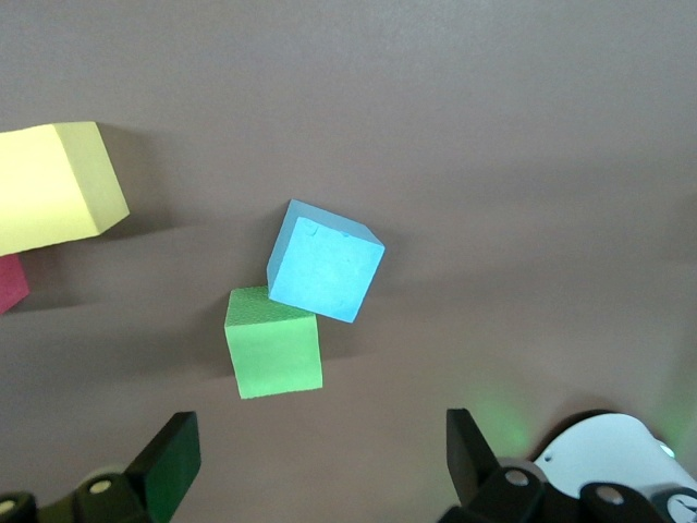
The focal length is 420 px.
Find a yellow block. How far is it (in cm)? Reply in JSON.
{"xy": [61, 195], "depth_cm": 23.1}
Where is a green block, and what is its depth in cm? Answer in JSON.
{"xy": [272, 337], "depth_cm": 27.9}
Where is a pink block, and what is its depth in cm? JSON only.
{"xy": [13, 282], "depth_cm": 28.3}
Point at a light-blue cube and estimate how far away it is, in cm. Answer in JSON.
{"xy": [325, 256], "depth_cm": 26.9}
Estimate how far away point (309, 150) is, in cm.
30.4
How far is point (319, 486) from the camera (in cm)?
41.4
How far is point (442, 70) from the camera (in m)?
0.30
